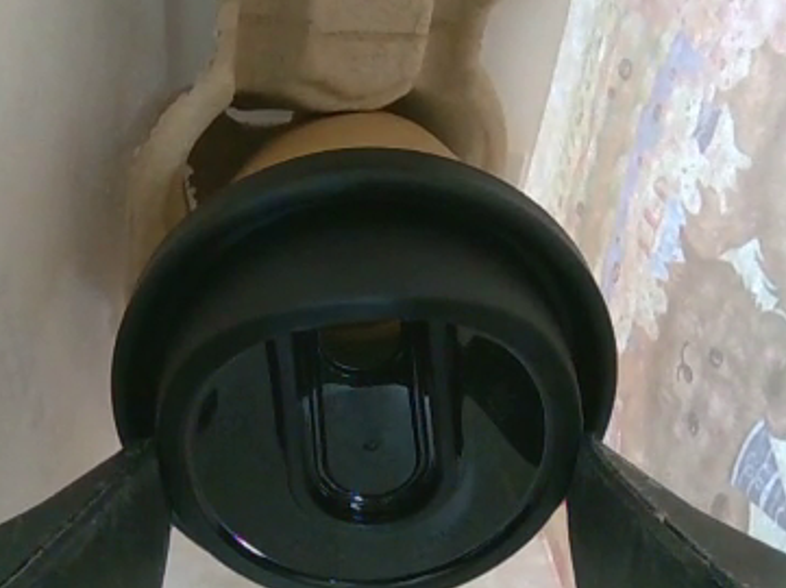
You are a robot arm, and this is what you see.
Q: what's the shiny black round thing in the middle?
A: it's a plastic lid on a cup.
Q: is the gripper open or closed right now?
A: open, around the lid
Q: Tell me the sideways distance I'd have to cover to line up with the round black disc at column 360, row 225. (in millimeters)
A: left: 1 mm
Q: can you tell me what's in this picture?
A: a gripper's dark fingers are on either side of a cup with a shiny black lid, which sits in a cardboard holder next to a colourful patterned surface.
Q: For this image, determine the depth of the round black disc at column 360, row 225. (in millimeters)
A: ~131 mm
